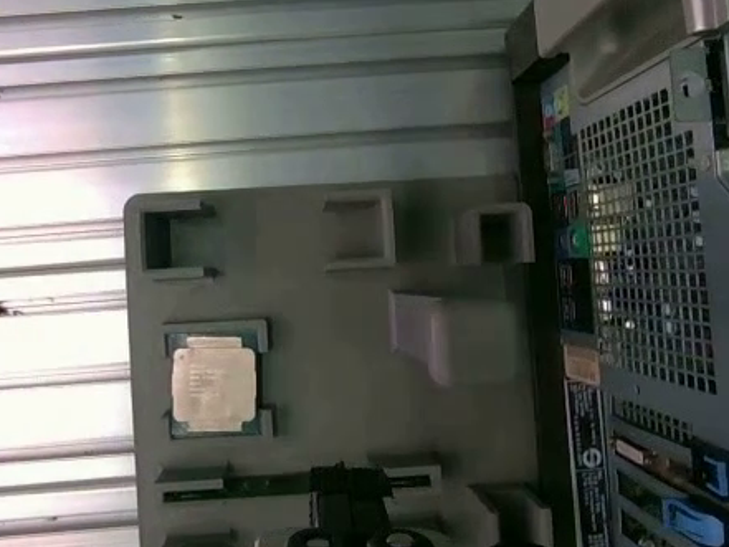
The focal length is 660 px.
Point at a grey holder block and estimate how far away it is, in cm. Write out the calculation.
Position in the image: (495, 235)
Edges: (456, 236), (532, 231)
Span in pixels = √((532 - 456)² + (236 - 231)²) = 76 px
Physical span ≈ 3.7 cm
Distance = focal length · physical span / span in pixels = 660 · 3.7 / 76 = 32.1 cm
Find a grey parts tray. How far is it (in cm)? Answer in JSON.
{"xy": [318, 326], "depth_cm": 35.4}
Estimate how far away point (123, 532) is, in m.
0.355
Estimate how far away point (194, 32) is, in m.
0.366
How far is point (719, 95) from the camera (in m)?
0.215
